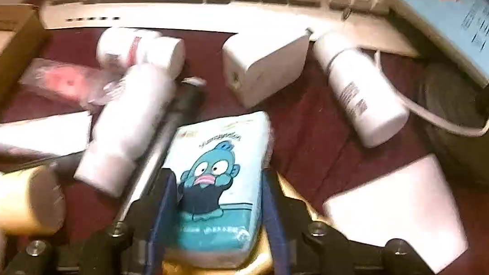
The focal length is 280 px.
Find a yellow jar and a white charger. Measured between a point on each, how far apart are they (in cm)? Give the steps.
Yellow jar: pixel (30, 199), depth: about 11.8 cm
White charger: pixel (266, 67), depth: about 15.6 cm
Difference in the image plane: about 14.5 cm
Depth difference = 15.6 - 11.8 = 3.8 cm
Distance = sqrt(difference in the image plane^2 + depth difference^2) = sqrt(14.5^2 + 3.8^2) = 15.0 cm
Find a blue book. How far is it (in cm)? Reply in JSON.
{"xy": [438, 0], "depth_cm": 16.8}
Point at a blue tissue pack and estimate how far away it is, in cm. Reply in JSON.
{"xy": [220, 182], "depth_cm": 11.5}
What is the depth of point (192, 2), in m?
0.23
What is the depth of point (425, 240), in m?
0.11
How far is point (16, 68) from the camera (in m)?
0.21
